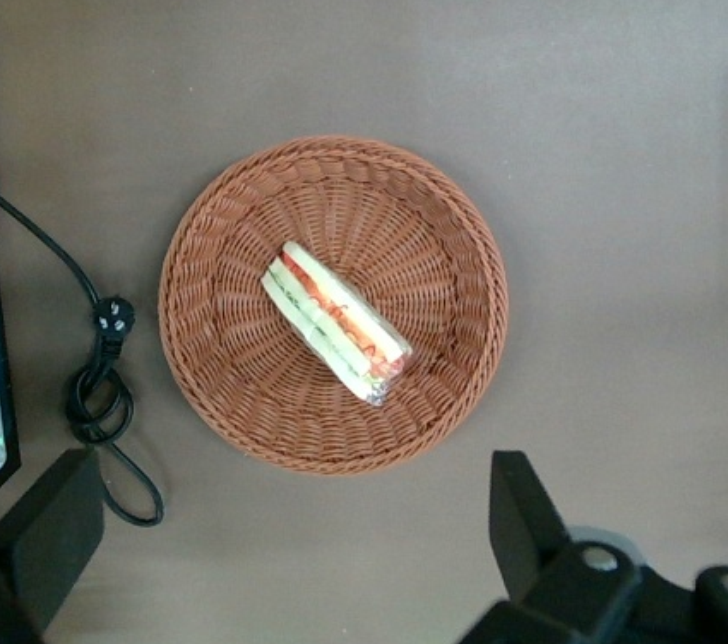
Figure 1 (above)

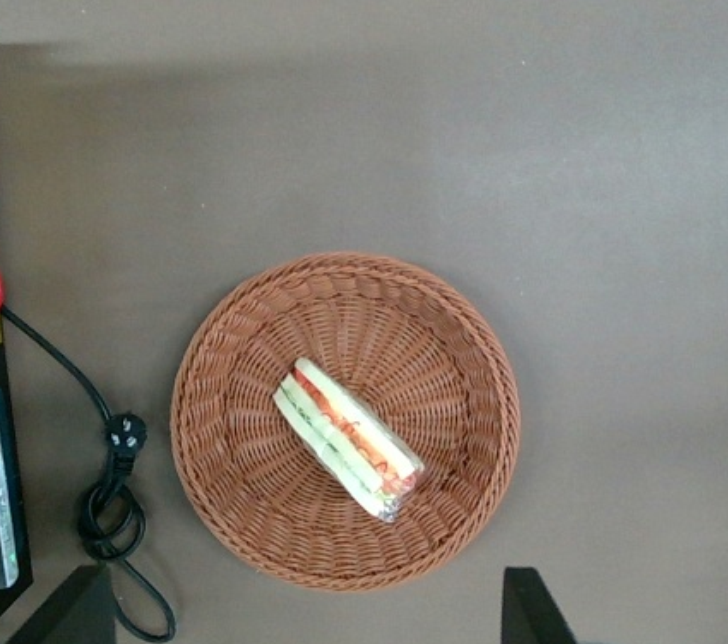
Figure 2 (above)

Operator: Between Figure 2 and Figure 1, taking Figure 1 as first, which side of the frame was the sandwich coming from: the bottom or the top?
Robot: The top
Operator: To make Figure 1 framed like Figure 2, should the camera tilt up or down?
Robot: Up
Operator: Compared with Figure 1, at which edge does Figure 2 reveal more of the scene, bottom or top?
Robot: Top
